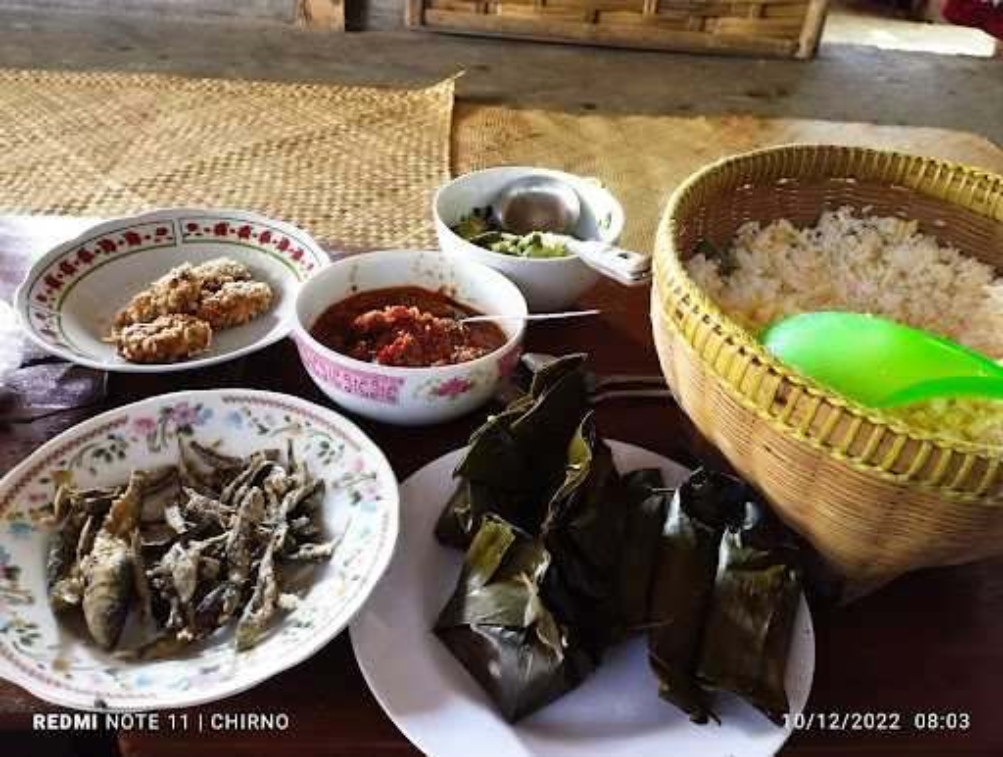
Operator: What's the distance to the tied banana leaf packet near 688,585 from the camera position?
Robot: Roughly 73.3cm.
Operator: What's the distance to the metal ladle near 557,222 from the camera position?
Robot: Roughly 99.5cm.
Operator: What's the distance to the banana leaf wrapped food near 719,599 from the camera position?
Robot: Roughly 73.0cm.
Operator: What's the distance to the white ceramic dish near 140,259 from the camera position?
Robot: Roughly 95.4cm.
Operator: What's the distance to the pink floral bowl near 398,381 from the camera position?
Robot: Roughly 80.6cm.
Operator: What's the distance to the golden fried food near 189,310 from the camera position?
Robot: Roughly 90.3cm.
